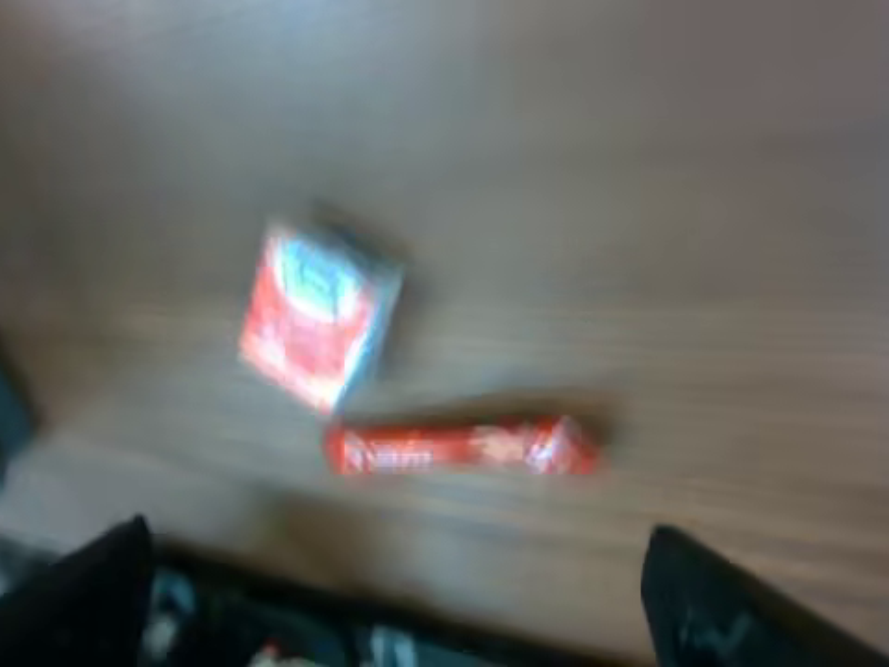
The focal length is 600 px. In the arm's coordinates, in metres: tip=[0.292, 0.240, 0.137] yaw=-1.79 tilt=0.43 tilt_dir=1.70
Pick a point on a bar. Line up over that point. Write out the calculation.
Bar: pixel (458, 447)
Spot straight below the gripper: (574, 215)
Gap right in the image: about -0.032 m
Gap up in the image: about -0.112 m
Image right, in the arm's axes = (cos(yaw), sin(yaw)) = (cos(-1.79), sin(-1.79)) = (-0.217, -0.976)
Image up, in the arm's axes = (-sin(yaw), cos(yaw)) = (0.976, -0.217)
Move = gap right * image right + gap up * image up = -0.032 * (-0.217, -0.976) + (-0.112) * (0.976, -0.217) = (-0.102, 0.056) m
Target = tip + move = (0.292, 0.240) + (-0.102, 0.056) = (0.190, 0.296) m
Distance to move = sqrt((-0.102)^2 + 0.056^2) = 0.116 m
Already lined up (within 0.02 m)? 0.116 >= 0.02, so no
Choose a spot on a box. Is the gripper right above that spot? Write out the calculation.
Box: pixel (319, 319)
Spot straight below the gripper: (574, 215)
Gap right in the image: about -0.094 m
Gap up in the image: about -0.054 m
Image right, in the arm's axes = (cos(yaw), sin(yaw)) = (cos(-1.79), sin(-1.79)) = (-0.217, -0.976)
Image up, in the arm's axes = (-sin(yaw), cos(yaw)) = (0.976, -0.217)
Move = gap right * image right + gap up * image up = -0.094 * (-0.217, -0.976) + (-0.054) * (0.976, -0.217) = (-0.032, 0.103) m
Target = tip + move = (0.292, 0.240) + (-0.032, 0.103) = (0.260, 0.343) m
Distance to move = sqrt((-0.032)^2 + 0.103^2) = 0.108 m
Lined up (within 0.02 m)? 0.108 >= 0.02, so no
